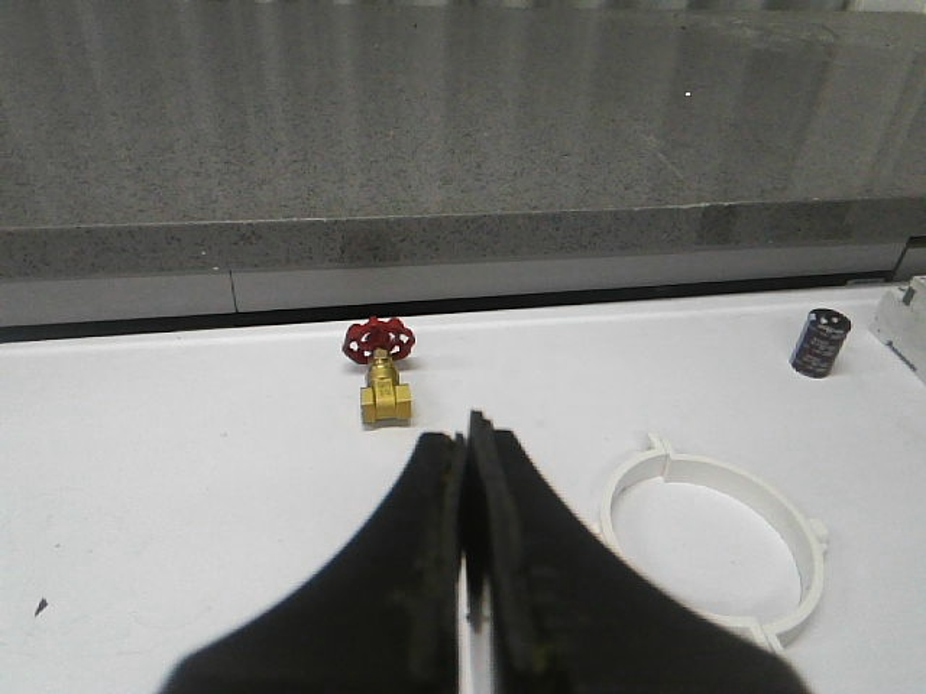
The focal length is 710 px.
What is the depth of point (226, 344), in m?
0.54
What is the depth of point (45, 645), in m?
0.35
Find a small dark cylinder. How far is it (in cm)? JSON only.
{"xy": [825, 333], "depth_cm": 51.3}
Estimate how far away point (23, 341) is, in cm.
53.8
